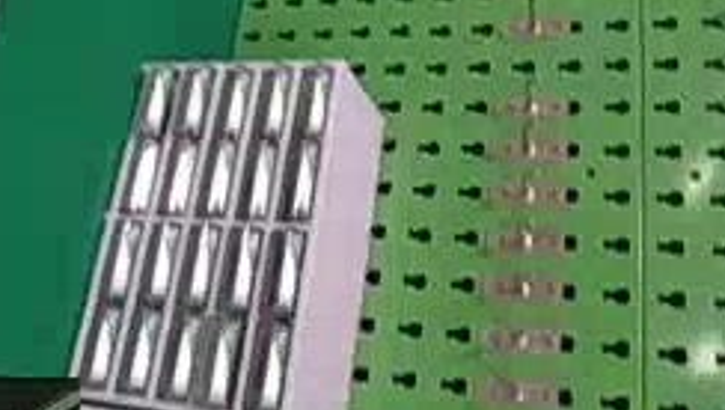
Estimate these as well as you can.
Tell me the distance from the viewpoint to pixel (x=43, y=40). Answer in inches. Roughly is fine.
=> That's 22 inches.
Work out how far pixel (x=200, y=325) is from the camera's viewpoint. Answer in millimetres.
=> I'd estimate 559 millimetres.
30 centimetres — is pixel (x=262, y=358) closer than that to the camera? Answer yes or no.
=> no
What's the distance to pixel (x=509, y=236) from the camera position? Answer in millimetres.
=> It's roughly 659 millimetres from the lens.
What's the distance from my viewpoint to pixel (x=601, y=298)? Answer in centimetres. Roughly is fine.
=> Roughly 62 centimetres from the viewpoint.
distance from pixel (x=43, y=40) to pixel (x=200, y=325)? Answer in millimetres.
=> Around 279 millimetres.
